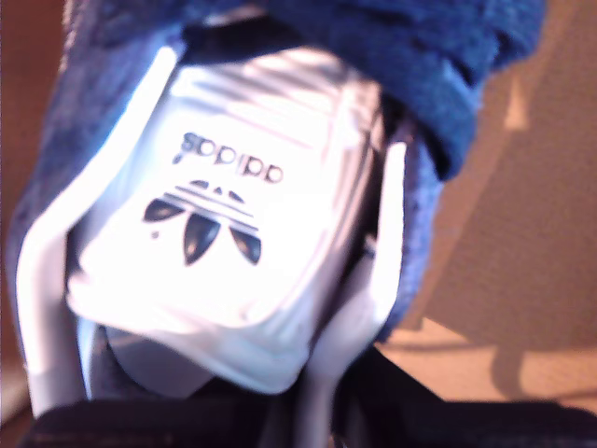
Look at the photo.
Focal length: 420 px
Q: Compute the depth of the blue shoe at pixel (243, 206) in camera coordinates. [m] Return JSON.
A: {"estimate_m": 0.078}
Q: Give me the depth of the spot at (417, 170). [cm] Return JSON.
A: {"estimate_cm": 8.1}
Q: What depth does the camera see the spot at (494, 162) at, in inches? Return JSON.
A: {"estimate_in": 5.9}
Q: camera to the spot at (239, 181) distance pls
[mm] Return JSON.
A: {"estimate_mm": 78}
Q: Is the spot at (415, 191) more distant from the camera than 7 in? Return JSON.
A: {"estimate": false}
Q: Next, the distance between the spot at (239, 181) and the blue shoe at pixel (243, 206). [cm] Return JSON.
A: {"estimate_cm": 0.5}
